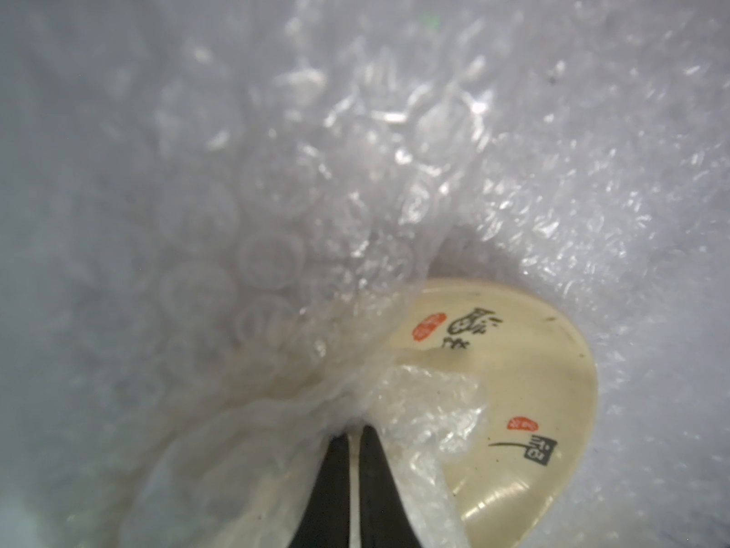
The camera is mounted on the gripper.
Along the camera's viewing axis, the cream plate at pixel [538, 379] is 11 centimetres out.
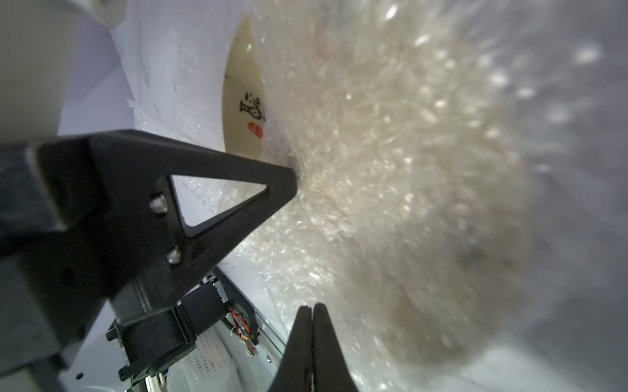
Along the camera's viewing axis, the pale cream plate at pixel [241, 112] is 13 centimetres out.
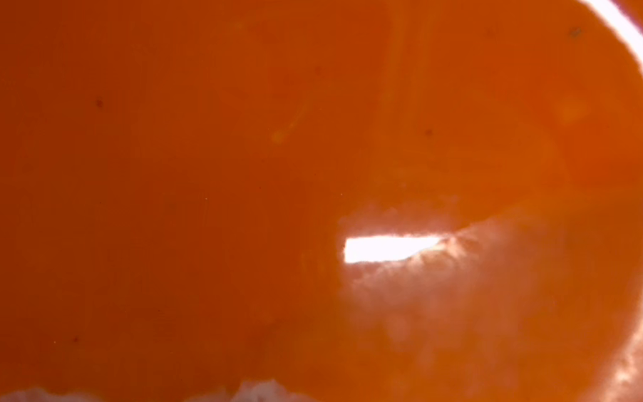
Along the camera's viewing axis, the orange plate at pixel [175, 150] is 8 centimetres out.
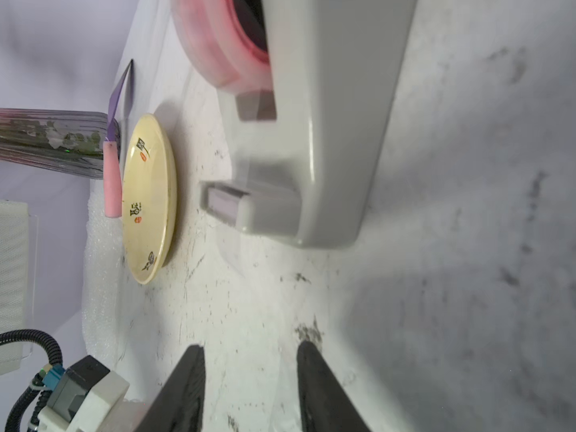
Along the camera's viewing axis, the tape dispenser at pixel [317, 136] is 8 centimetres out.
